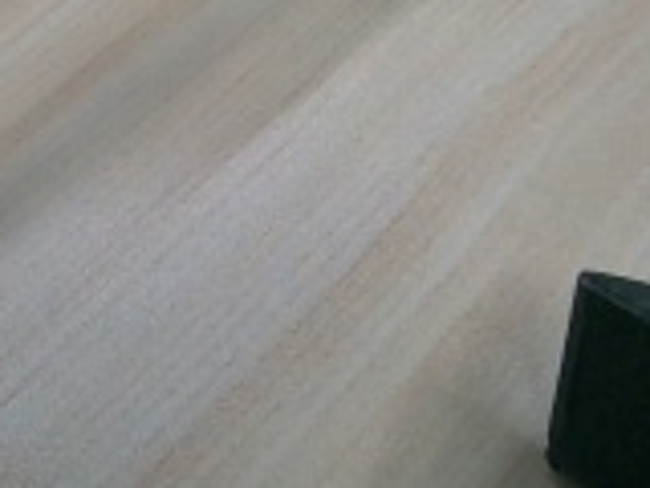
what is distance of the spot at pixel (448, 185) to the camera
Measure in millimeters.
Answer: approximately 130 mm
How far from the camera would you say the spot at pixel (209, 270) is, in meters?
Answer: approximately 0.117 m
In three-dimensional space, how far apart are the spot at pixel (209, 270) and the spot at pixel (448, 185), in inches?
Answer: approximately 1.4 in
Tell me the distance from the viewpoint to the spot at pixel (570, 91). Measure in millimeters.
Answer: approximately 143 mm
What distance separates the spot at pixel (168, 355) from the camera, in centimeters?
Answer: approximately 11.0 cm
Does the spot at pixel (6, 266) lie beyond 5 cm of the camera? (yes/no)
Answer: yes
